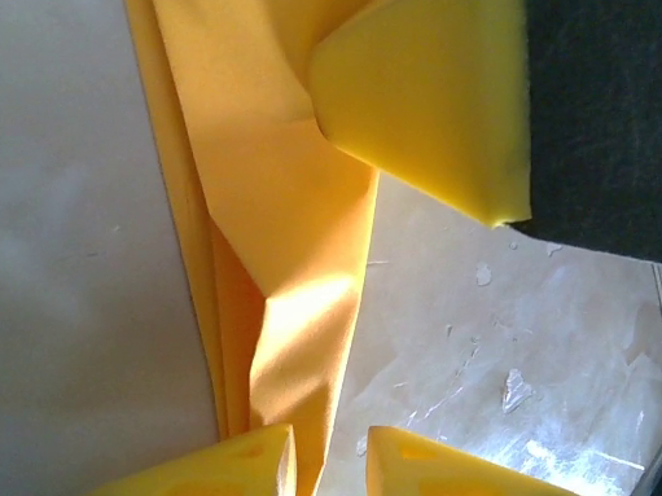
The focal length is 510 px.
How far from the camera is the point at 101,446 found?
0.075 metres

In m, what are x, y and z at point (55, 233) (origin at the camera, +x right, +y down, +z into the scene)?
(-0.038, -0.002, 0.069)

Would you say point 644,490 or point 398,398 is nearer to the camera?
point 398,398

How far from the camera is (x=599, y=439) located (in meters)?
0.203

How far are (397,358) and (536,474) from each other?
91 mm

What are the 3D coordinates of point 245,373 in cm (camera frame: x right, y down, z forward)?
(-1.5, 2.2, 8.8)

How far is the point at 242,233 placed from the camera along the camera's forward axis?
85 mm

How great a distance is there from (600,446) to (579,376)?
1.69 inches

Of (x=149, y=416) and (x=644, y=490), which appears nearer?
(x=149, y=416)

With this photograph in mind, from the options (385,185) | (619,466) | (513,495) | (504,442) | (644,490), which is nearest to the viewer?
(513,495)

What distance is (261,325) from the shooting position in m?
0.089

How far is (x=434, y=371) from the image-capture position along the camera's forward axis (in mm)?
128

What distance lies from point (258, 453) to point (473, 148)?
0.055 meters

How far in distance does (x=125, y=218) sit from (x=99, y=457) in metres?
0.036

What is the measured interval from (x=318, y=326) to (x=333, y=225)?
0.019 metres

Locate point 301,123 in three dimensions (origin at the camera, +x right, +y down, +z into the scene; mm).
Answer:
(-5, -22, 92)

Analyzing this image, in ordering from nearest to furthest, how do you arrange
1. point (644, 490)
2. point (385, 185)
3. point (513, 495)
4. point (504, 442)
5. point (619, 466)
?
1. point (513, 495)
2. point (385, 185)
3. point (504, 442)
4. point (619, 466)
5. point (644, 490)

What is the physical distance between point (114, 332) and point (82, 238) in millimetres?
15

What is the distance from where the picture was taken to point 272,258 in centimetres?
8.7

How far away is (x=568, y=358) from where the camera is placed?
0.178 m

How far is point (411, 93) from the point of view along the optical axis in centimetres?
6.9

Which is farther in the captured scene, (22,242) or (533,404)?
(533,404)

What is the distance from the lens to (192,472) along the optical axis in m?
0.071
